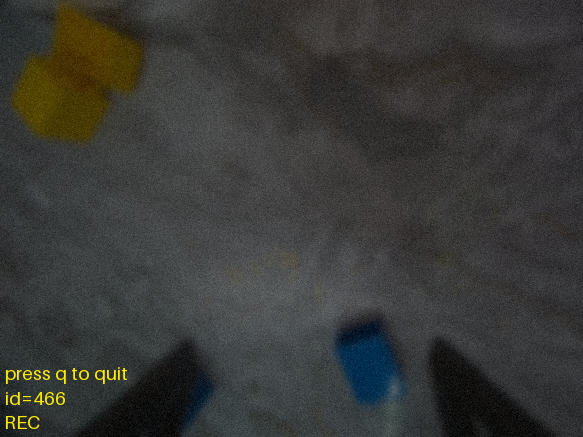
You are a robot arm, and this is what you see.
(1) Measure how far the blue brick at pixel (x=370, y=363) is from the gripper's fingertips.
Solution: Around 7.6 cm.
